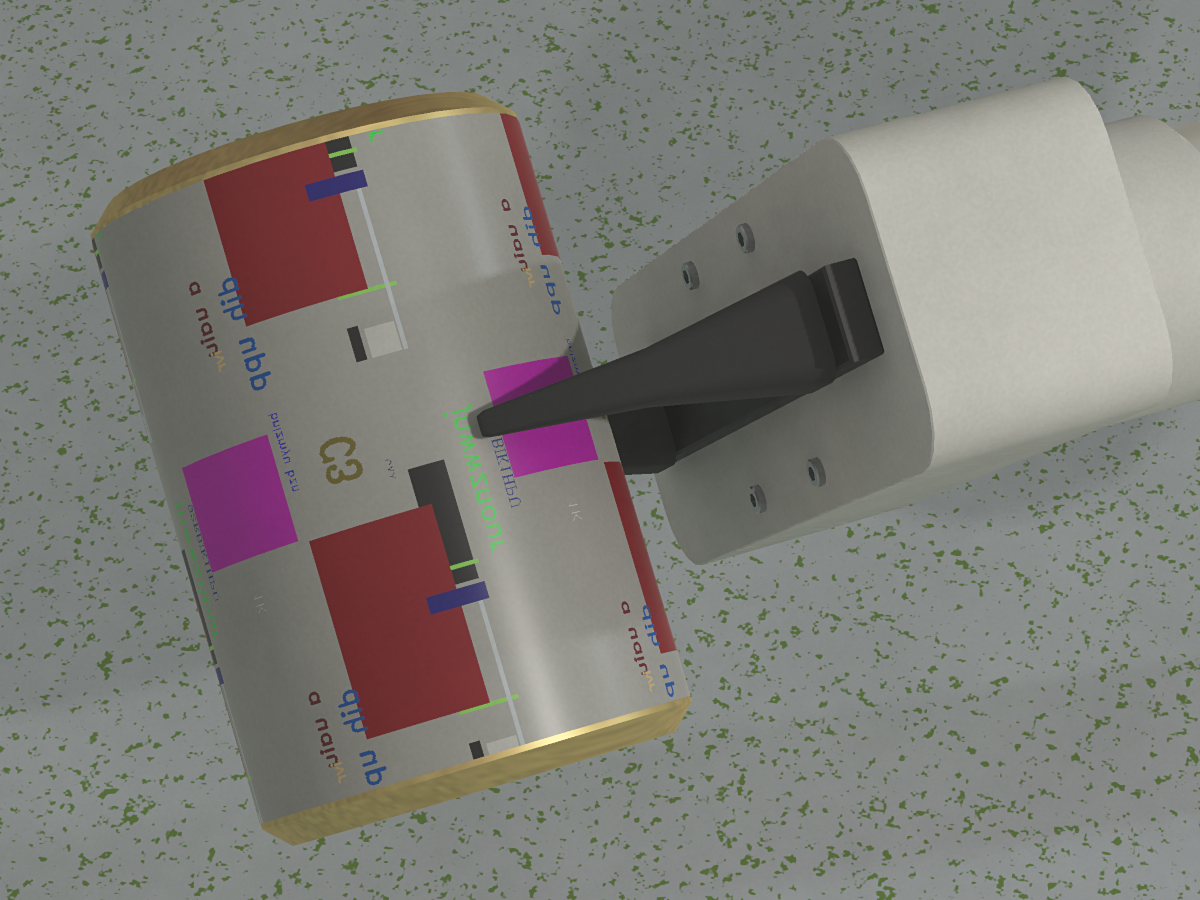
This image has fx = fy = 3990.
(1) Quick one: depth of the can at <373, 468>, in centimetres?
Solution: 62.6
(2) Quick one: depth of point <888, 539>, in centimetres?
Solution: 100.9
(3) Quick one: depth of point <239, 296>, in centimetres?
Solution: 63.0
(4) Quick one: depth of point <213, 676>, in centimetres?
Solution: 99.1
